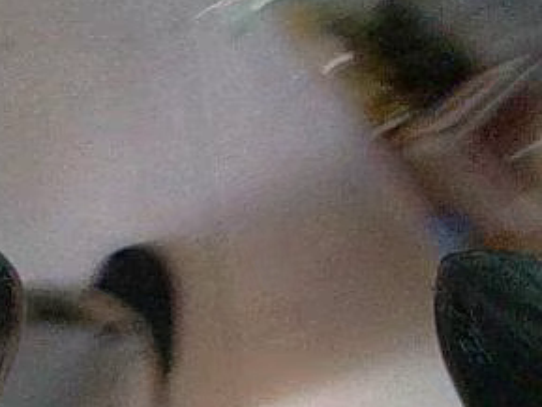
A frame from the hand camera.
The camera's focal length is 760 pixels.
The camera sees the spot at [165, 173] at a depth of 628 mm.
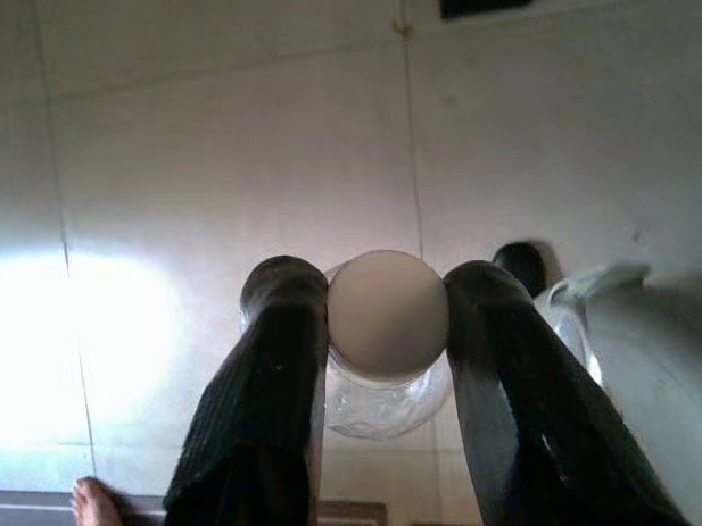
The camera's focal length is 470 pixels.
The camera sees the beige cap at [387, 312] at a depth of 91 mm.
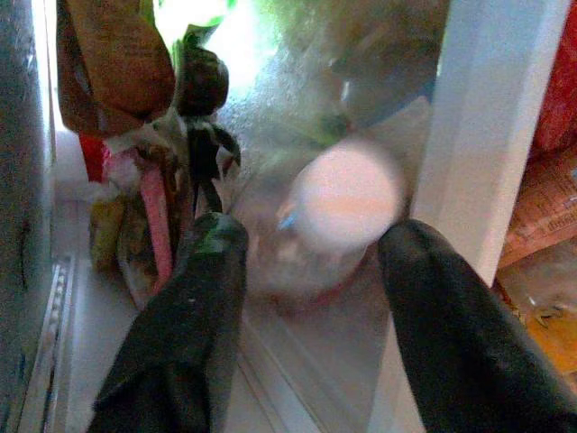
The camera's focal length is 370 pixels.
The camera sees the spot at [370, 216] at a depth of 94 mm.
